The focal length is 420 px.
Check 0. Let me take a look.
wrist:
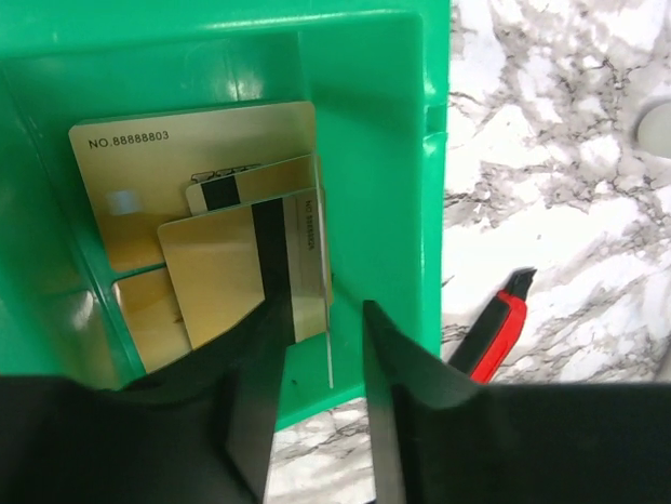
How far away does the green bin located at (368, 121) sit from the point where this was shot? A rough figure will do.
It's 5 inches away.

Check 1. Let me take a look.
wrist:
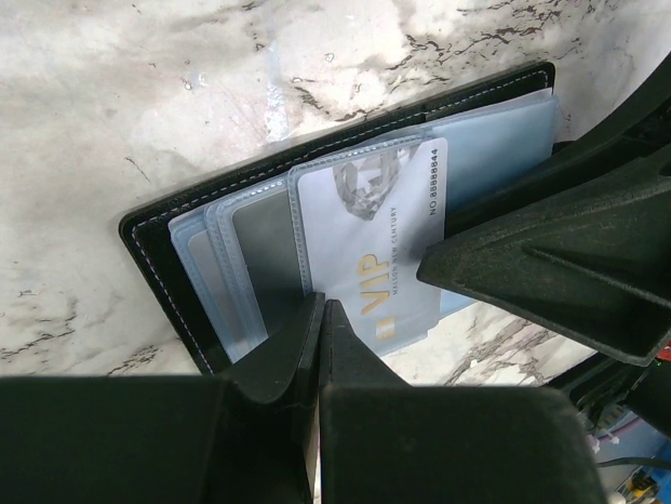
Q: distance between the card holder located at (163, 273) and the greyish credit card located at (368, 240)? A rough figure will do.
The distance is about 3 inches.

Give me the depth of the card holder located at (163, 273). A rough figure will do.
The depth is 5 inches.

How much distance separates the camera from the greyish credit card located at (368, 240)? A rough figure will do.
I'd estimate 6 inches.

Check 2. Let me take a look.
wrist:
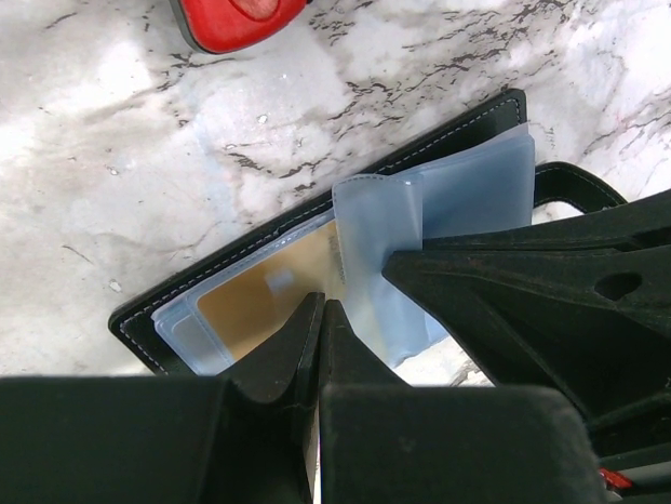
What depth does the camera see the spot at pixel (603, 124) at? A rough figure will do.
7 inches or so.

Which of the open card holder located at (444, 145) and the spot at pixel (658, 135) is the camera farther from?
The spot at pixel (658, 135), I'd say.

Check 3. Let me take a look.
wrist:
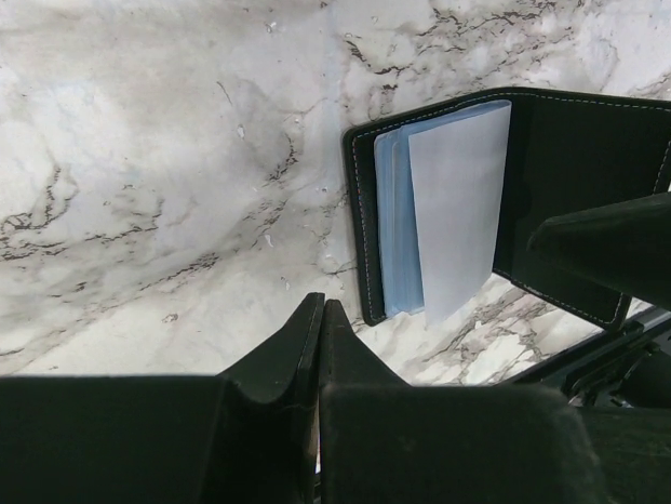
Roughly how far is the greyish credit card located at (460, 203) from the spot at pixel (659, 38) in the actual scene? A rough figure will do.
Roughly 6 inches.

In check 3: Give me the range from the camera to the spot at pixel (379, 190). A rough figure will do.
7 inches from the camera.

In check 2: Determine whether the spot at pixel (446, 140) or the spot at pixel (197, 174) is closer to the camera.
The spot at pixel (197, 174) is nearer the lens.

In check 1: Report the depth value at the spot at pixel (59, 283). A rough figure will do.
The camera is 5 inches from the spot at pixel (59, 283).

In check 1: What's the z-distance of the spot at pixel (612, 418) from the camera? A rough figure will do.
It's 16 inches away.

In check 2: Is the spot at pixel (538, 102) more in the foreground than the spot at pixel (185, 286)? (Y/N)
N

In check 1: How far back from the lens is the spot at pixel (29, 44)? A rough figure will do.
Depth: 4 inches.

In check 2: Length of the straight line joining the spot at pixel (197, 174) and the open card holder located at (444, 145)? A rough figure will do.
3 inches

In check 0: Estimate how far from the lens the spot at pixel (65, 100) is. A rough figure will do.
Maybe 5 inches.

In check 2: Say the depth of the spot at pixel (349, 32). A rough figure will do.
Approximately 5 inches.

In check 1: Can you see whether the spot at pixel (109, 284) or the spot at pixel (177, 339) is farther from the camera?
The spot at pixel (177, 339).

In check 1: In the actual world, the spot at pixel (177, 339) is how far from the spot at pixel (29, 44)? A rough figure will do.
roughly 4 inches

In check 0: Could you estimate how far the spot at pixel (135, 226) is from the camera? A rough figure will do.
Maybe 6 inches.

